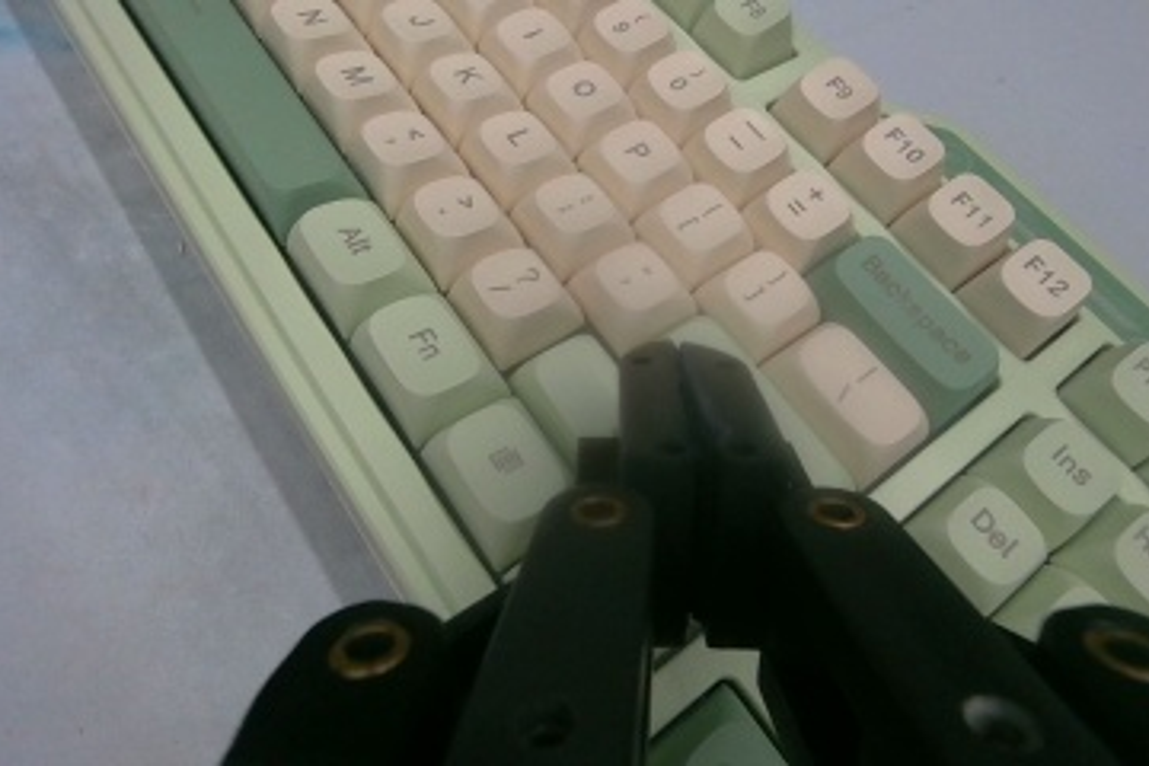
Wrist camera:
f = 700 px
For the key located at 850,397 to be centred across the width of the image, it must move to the left.
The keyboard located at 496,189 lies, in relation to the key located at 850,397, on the left side of it in the image.
